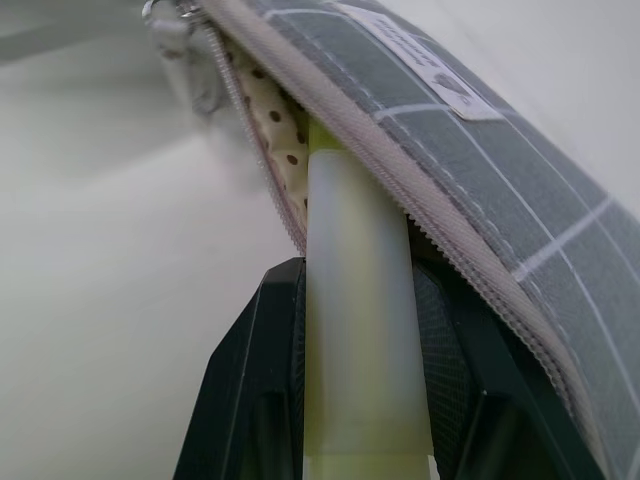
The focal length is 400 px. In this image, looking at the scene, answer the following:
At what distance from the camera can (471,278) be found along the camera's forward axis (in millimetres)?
69

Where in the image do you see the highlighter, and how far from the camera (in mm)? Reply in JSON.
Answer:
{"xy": [356, 329], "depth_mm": 76}

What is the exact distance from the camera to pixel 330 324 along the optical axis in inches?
3.06

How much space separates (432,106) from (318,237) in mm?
39

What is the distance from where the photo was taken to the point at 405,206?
0.072m

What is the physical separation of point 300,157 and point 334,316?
4.7 cm

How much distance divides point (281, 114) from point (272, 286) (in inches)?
2.12

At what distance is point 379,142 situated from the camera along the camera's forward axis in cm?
7.1

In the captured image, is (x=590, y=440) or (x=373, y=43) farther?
(x=373, y=43)

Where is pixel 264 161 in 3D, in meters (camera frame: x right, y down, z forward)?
(-0.014, -0.022, 0.110)

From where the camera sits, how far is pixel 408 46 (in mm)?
102

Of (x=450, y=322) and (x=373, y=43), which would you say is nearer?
(x=450, y=322)

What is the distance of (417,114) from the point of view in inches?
3.27

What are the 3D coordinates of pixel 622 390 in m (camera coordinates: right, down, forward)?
(0.059, 0.029, 0.075)

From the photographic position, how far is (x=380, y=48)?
3.76 inches

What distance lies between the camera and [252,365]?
0.200ft

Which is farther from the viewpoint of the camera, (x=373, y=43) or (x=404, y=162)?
(x=373, y=43)

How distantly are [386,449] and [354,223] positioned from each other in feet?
0.145
